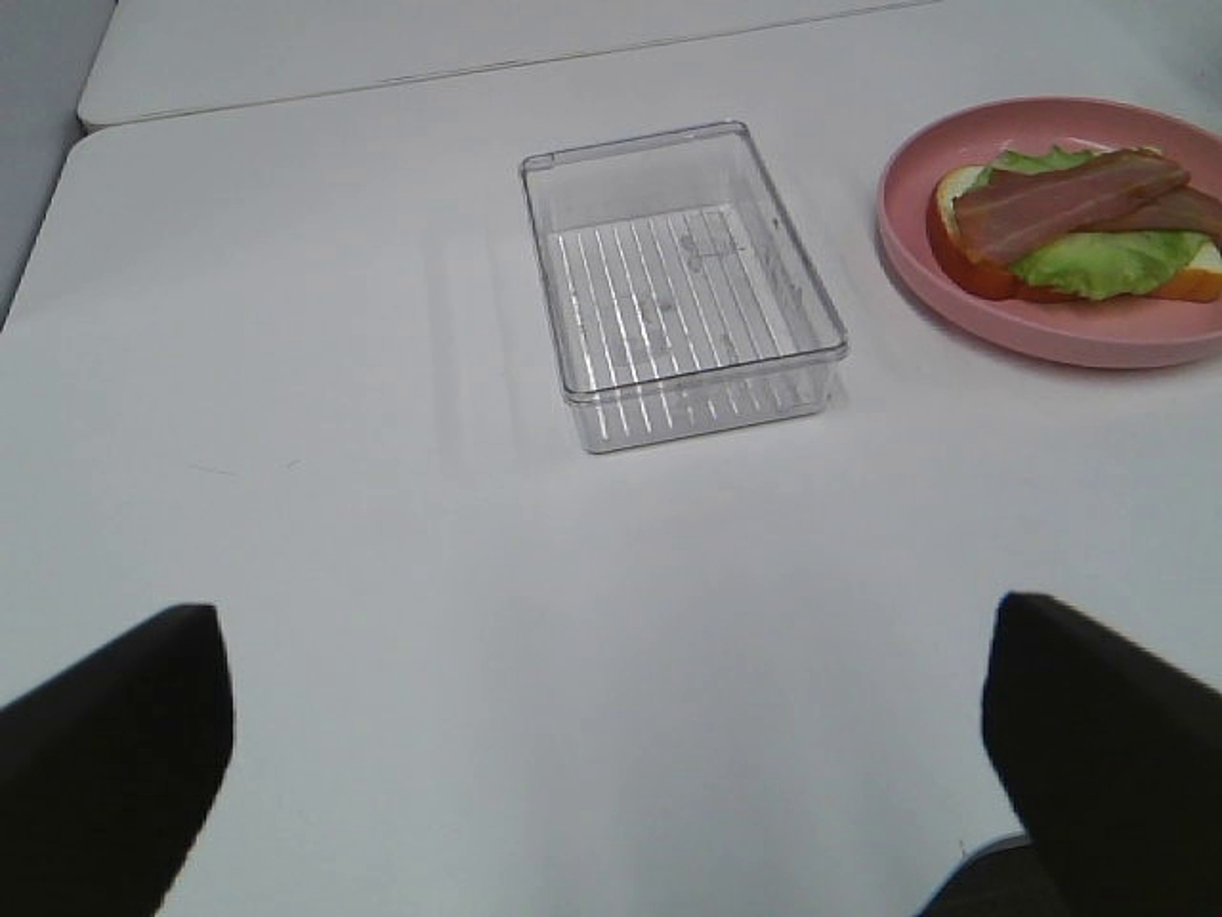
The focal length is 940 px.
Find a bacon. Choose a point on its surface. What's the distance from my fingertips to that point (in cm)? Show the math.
Where the fingertips would meet: at (606, 664), depth ≈ 12.1 cm
Bacon: at (1012, 218), depth ≈ 49.7 cm
Forward = object depth - fingertip depth = 49.7 - 12.1 = 37.6 cm
Right of the fingertips ≈ 21.2 cm
Down from the fingertips ≈ -13.5 cm
Distance = sqrt(forward^2 + right^2 + down^2) = sqrt(37.6^2 + 21.2^2 + (-13.5)^2) = 45.2 cm
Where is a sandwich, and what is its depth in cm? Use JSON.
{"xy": [1058, 224], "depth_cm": 49.1}
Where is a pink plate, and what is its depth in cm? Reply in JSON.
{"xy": [1127, 333], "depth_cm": 47.5}
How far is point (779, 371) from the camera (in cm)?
43.1
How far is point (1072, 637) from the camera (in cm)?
10.4
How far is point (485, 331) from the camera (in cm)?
52.2
